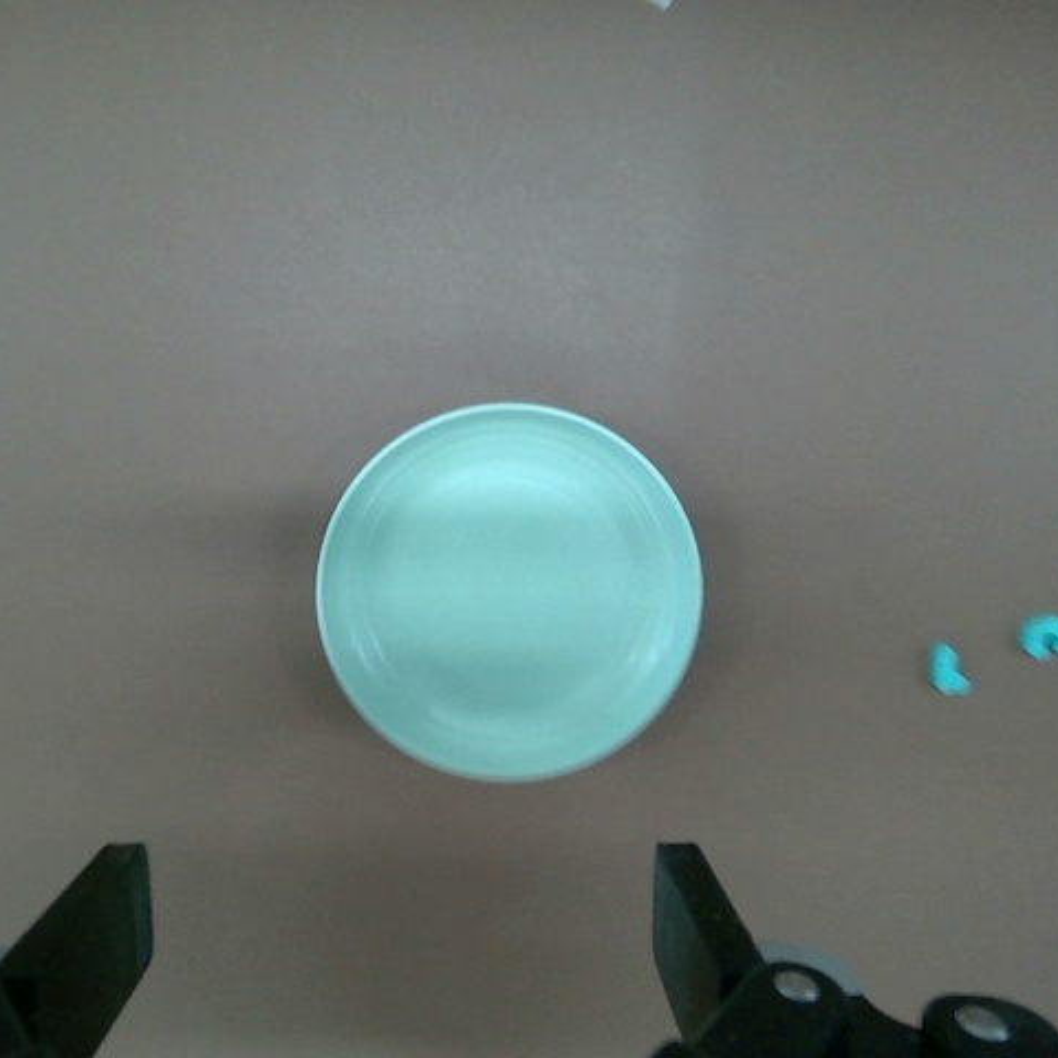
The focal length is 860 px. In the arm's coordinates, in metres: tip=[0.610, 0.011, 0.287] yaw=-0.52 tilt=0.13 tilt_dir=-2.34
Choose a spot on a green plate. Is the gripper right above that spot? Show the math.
Green plate: pixel (510, 594)
Spot straight below the gripper: (456, 538)
Error right in the picture ≈ 0.029 m
Error up in the picture ≈ -0.030 m
Picture right, in the arm's axes = (cos(yaw), sin(yaw)) = (cos(-0.52), sin(-0.52)) = (0.868, -0.497)
Picture up, in the arm's axes = (-sin(yaw), cos(yaw)) = (0.497, 0.868)
Move = error right × picture right + error up × picture up = 0.029 × (0.868, -0.497) + (-0.030) × (0.497, 0.868) = (0.010, -0.040) m
New position = tip + move = (0.610, 0.011) + (0.010, -0.040) = (0.620, -0.029) m
Distance to move = √(0.010² + (-0.040)²) = 0.041 m
Lined up (within 0.02 m)? 0.041 ≥ 0.02, so no
